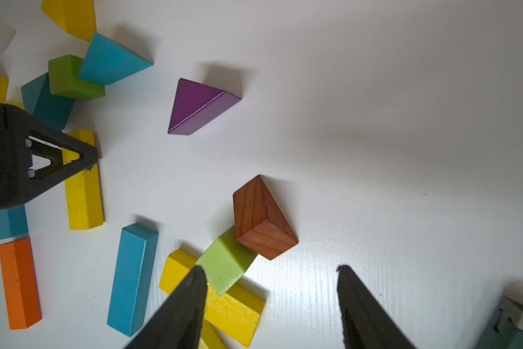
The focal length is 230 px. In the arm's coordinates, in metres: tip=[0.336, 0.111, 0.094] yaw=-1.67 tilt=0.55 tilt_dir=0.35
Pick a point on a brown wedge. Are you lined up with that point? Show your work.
Brown wedge: at (263, 219)
Going straight down, the gripper lands at: (296, 224)
Error right in the image ~ -0.019 m
Error up in the image ~ 0.008 m
Image right, in the arm's axes = (cos(yaw), sin(yaw)) = (cos(-1.67), sin(-1.67)) = (-0.099, -0.995)
Image up, in the arm's axes = (-sin(yaw), cos(yaw)) = (0.995, -0.099)
Move = error right * image right + error up * image up = -0.019 * (-0.099, -0.995) + 0.008 * (0.995, -0.099) = (0.010, 0.018) m
Target = tip + move = (0.336, 0.111) + (0.010, 0.018) = (0.346, 0.129) m
Distance to move = sqrt(0.010**2 + 0.018**2) = 0.021 m
Lined up (within 0.02 m)? 0.021 >= 0.02, so no
